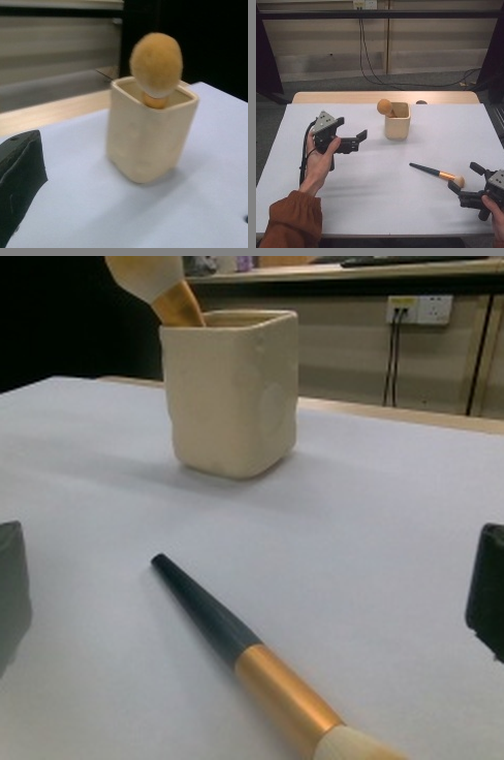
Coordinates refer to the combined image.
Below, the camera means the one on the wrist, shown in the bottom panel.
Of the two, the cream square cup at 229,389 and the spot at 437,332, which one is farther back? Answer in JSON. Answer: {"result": "spot at 437,332"}
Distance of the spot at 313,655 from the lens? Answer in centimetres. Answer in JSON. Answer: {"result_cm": 19.5}
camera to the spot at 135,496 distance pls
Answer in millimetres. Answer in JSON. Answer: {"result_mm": 326}
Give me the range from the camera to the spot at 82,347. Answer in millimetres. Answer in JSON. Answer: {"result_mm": 1172}
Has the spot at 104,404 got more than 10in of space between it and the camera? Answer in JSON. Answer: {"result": true}
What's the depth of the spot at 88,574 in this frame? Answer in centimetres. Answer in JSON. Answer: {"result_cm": 24.8}
